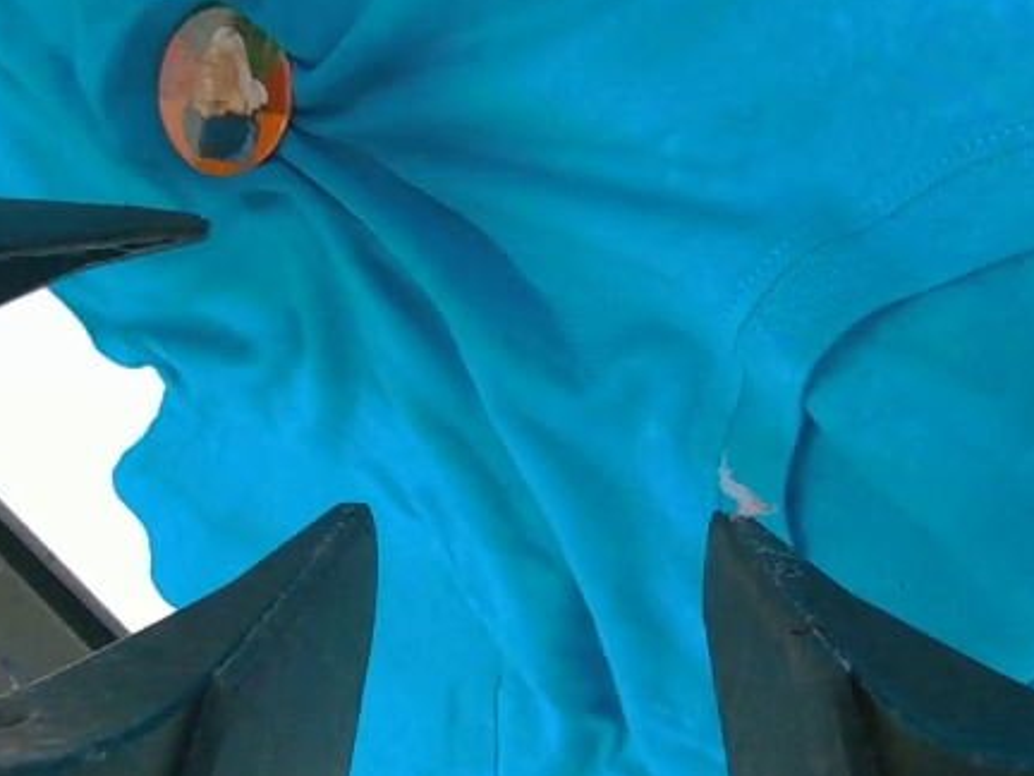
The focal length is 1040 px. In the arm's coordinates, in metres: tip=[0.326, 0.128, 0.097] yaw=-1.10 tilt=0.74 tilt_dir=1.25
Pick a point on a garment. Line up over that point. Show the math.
Garment: pixel (956, 178)
Spot straight below the gripper: (756, 371)
Error right in the image: about 0.034 m
Error up in the image: about 0.042 m
Image right, in the arm's axes = (cos(yaw), sin(yaw)) = (cos(-1.10), sin(-1.10)) = (0.454, -0.891)
Image up, in the arm's axes = (-sin(yaw), cos(yaw)) = (0.891, 0.454)
Move = error right * image right + error up * image up = 0.034 * (0.454, -0.891) + 0.042 * (0.891, 0.454) = (0.053, -0.011) m
Goal = tip + move = (0.326, 0.128) + (0.053, -0.011) = (0.379, 0.117) m
Distance to move = sqrt(0.053^2 + (-0.011)^2) = 0.054 m
Lined up already (within 0.02 m)? 0.054 >= 0.02, so no
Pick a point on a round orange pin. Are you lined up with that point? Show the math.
Round orange pin: pixel (223, 82)
Spot straight below the gripper: (756, 371)
Error right in the image: about -0.149 m
Error up in the image: about 0.051 m
Image right, in the arm's axes = (cos(yaw), sin(yaw)) = (cos(-1.10), sin(-1.10)) = (0.454, -0.891)
Image up, in the arm's axes = (-sin(yaw), cos(yaw)) = (0.891, 0.454)
Move = error right * image right + error up * image up = -0.149 * (0.454, -0.891) + 0.051 * (0.891, 0.454) = (-0.022, 0.156) m
Goal = tip + move = (0.326, 0.128) + (-0.022, 0.156) = (0.304, 0.284) m
Distance to move = sqrt((-0.022)^2 + 0.156^2) = 0.158 m
Lined up (within 0.02 m)? 0.158 >= 0.02, so no
